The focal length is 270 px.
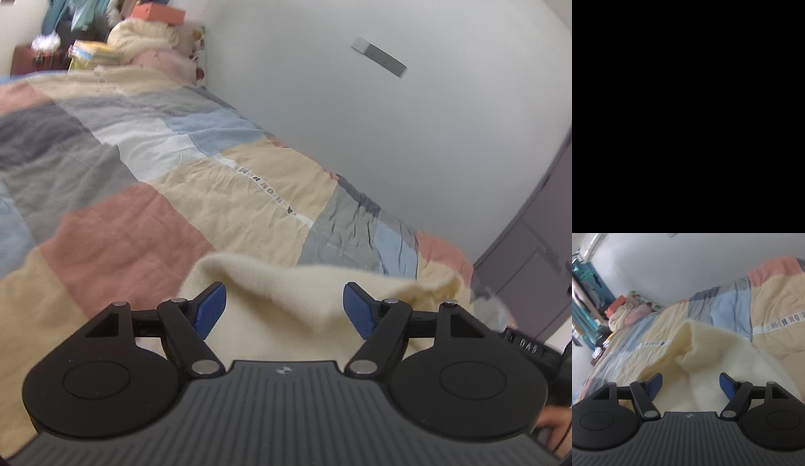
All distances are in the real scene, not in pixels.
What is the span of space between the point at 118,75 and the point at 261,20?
1397 millimetres

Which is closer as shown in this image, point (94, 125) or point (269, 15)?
point (94, 125)

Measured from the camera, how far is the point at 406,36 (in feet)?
4.183

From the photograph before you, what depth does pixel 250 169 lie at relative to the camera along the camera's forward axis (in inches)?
21.83

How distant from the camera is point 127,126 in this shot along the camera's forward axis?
421 mm

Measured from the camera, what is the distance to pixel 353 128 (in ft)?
5.447

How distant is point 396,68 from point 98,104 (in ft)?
5.412

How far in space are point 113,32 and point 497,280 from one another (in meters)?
3.157

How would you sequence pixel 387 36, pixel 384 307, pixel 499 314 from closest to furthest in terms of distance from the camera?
pixel 384 307
pixel 499 314
pixel 387 36

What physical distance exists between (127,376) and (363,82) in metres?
1.830

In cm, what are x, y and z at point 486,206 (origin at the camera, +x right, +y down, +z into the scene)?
(145.8, -13.6, 154.3)

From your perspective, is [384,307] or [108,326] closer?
[108,326]

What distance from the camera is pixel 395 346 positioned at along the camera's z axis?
70mm

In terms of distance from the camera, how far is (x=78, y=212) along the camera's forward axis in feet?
0.758

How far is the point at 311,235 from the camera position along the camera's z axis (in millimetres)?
482

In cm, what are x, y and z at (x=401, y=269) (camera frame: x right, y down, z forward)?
(26.7, 10.2, 57.6)

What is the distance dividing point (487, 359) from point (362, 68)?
1819mm

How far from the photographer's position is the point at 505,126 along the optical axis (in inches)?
50.14

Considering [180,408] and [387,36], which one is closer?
[180,408]

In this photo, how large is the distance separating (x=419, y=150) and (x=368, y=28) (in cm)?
88.8

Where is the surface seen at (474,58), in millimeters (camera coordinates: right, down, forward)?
(1230, -1088, 1171)

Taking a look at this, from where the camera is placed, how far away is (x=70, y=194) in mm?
250

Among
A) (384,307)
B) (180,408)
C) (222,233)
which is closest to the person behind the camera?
(180,408)
